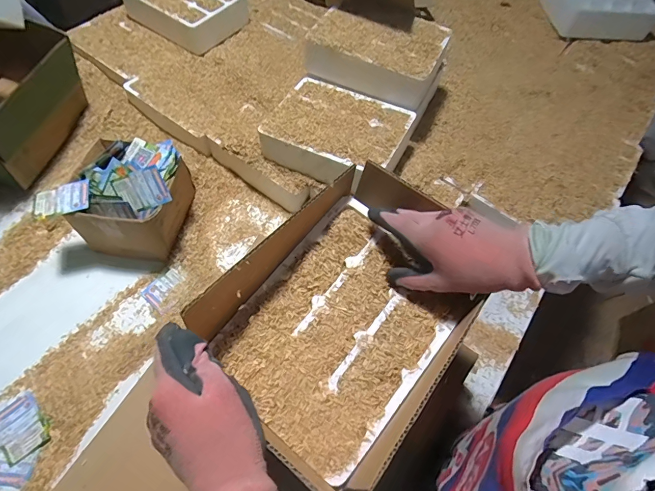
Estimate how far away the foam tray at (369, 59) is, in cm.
76.8
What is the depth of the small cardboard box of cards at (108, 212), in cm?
67.2
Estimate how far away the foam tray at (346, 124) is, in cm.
73.7
